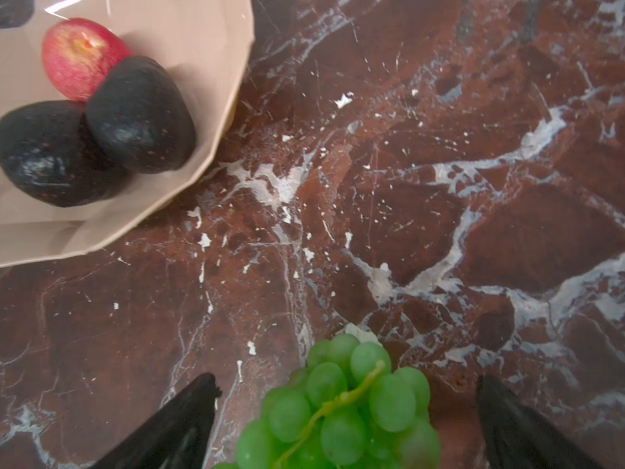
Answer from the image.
Swinging the camera left or right would put the red fruit at (82, 49) farther from the centre of view. Which is it?
right
Imagine arms parked at each side of the frame. Which arm, right or left, would need to stretch more to reach the pebbly black avocado at (142, 127)?
right
